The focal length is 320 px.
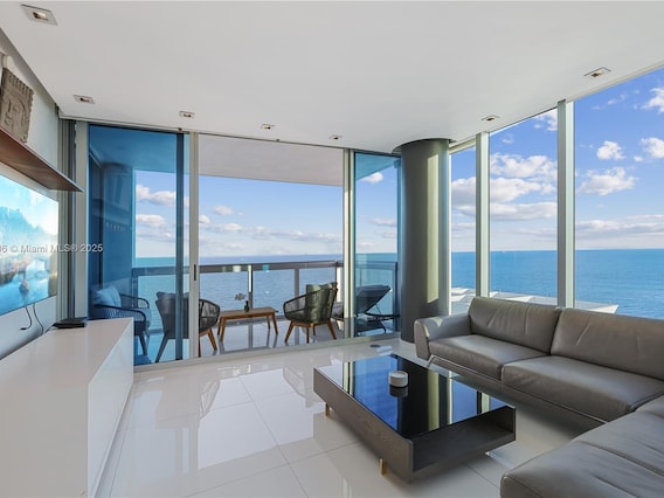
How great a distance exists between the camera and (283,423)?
93.1 inches

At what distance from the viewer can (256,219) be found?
27.5 feet

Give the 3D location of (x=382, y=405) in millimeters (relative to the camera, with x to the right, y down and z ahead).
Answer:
(311, 964, 2011)

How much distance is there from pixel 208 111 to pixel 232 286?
2.76 meters

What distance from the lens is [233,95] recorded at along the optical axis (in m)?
2.78

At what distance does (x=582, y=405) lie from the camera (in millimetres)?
2026

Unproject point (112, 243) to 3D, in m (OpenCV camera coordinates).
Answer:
(-2.32, -0.06, 3.40)

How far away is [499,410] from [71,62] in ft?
12.0

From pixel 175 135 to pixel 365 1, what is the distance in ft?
8.78

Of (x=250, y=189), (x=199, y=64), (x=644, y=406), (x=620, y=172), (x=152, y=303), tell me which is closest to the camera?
(x=644, y=406)

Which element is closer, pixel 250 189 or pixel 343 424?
pixel 343 424

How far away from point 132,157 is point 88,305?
1.62 meters

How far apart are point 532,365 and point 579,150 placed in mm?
2129

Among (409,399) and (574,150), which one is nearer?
(409,399)

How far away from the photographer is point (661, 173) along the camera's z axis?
2689 millimetres

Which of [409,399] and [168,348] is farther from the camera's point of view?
[168,348]

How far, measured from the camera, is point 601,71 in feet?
8.28

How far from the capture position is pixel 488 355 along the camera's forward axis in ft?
8.82

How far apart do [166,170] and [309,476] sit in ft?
10.6

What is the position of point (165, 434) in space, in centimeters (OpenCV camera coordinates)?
(-115, 128, 222)

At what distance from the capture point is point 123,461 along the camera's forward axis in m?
1.94

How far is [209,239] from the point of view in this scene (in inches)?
167

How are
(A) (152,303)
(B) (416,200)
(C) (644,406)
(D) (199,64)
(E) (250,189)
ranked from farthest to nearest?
(E) (250,189) → (B) (416,200) → (A) (152,303) → (D) (199,64) → (C) (644,406)
